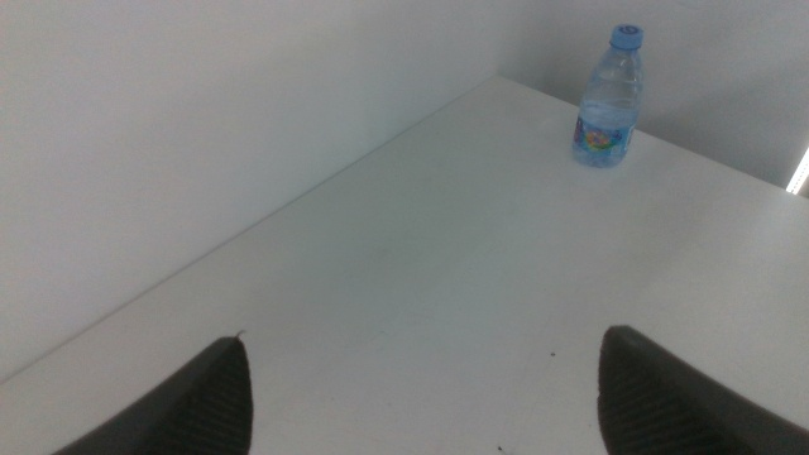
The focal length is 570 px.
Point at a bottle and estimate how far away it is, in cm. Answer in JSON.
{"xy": [611, 100], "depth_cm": 62.3}
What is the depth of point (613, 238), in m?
0.633
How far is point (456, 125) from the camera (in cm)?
83.7
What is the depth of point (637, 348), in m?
0.104
